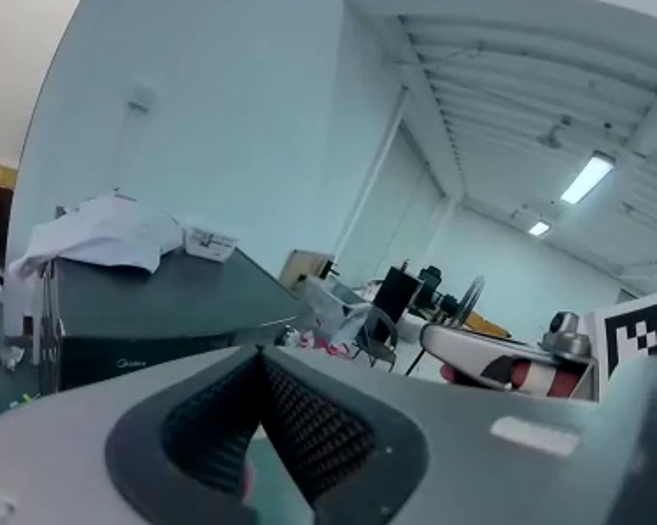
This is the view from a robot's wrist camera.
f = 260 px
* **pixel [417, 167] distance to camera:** 3.67 m
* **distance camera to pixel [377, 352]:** 2.53 m
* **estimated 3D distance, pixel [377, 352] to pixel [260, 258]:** 1.51 m
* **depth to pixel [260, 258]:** 1.69 m
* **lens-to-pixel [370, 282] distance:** 4.17 m
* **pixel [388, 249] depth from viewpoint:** 4.08 m
